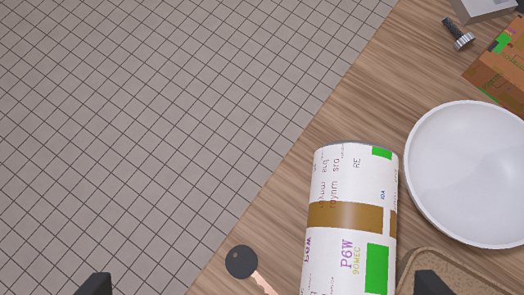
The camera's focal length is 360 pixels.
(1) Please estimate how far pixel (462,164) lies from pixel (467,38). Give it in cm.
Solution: 12.4 cm
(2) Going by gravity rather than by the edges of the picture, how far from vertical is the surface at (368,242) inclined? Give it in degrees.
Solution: 81 degrees
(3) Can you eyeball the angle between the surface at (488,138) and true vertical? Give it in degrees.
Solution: 51 degrees
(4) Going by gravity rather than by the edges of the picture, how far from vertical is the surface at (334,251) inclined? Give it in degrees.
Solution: 60 degrees
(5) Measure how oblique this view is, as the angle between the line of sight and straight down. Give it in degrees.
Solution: 18 degrees
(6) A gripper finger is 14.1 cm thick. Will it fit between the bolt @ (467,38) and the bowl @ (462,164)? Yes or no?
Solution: no
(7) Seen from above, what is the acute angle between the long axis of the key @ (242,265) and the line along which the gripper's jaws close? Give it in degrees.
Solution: 54 degrees
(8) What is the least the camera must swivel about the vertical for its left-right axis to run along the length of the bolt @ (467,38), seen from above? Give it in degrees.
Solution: 60 degrees
